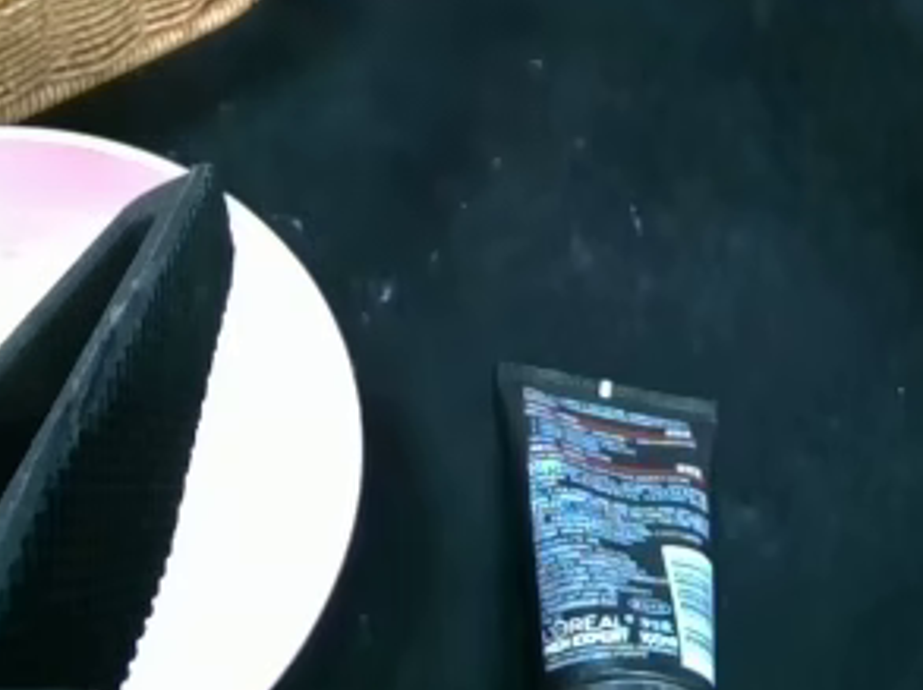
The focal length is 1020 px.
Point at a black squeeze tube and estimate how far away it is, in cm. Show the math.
Position in the image: (609, 442)
Opposite edges: (537, 570), (710, 570)
Span in the image = 710 - 537 = 173 px
Physical span ≈ 5.0 cm
Distance from the camera = focal length × physical span / span in the image = 1020 × 5.0 / 173 = 29.5 cm
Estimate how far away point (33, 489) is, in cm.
7.0
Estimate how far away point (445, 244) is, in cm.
33.8
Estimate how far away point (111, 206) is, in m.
0.248
